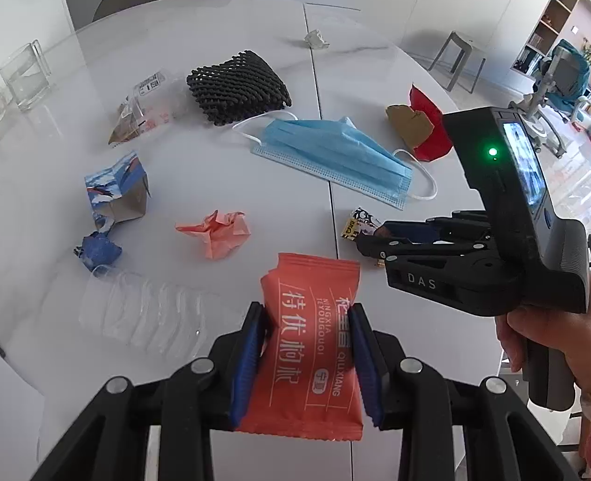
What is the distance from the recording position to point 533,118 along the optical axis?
5.329ft

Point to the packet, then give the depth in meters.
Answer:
(359, 221), 0.247 meters

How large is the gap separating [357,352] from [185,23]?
0.687m

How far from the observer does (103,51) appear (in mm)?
414

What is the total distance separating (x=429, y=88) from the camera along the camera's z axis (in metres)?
0.400

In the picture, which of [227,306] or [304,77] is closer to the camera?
[227,306]

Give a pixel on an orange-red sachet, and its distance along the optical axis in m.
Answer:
[310, 361], 0.101 m

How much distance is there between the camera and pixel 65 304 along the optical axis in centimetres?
20.7

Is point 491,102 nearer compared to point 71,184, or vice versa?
point 71,184

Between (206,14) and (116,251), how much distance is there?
1.949 ft

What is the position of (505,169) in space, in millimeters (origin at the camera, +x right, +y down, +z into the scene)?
(92, -32, 99)

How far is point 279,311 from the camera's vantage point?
10.8 cm

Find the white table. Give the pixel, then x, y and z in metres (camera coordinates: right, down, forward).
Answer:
(357, 58), at (0.104, -0.314, 0.414)

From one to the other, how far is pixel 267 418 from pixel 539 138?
102.91 inches

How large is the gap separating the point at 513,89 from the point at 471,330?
318.0cm

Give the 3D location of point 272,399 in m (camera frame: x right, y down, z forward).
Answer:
(-0.009, 0.060, 0.097)

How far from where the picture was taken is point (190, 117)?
317 millimetres

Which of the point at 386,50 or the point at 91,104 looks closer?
the point at 91,104

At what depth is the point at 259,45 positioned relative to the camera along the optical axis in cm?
41.1

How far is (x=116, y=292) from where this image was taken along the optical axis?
0.719 ft
